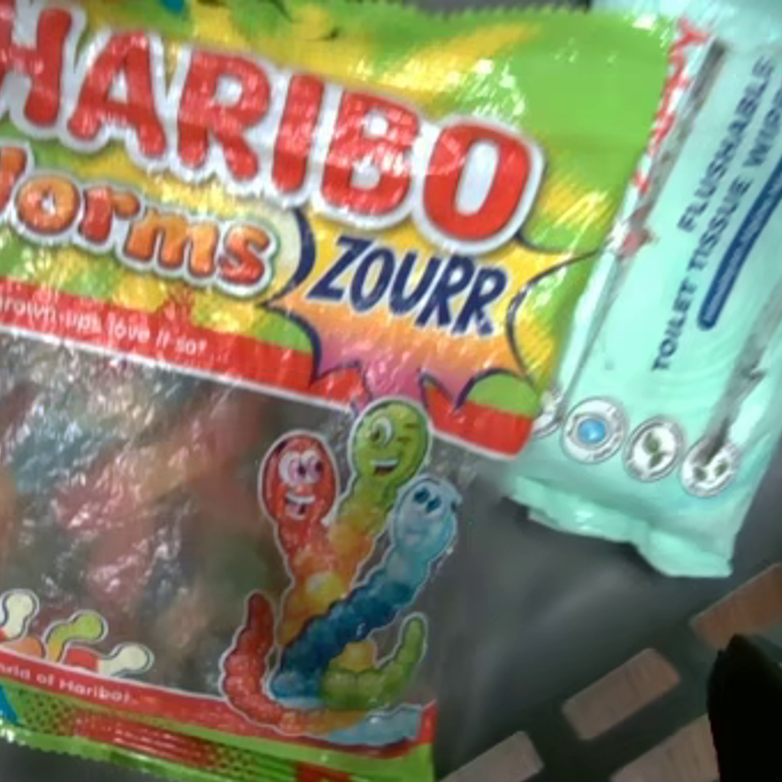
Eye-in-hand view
Which direction along the image's vertical axis must the gripper shift to point at the colourful snack packet at pixel 274,196?

Up

How far must you still advance to be level with the colourful snack packet at pixel 274,196 in m?

Approximately 0.072 meters

In the left-right direction, how far is the colourful snack packet at pixel 274,196 from the fingers in m?

Left 0.010 meters

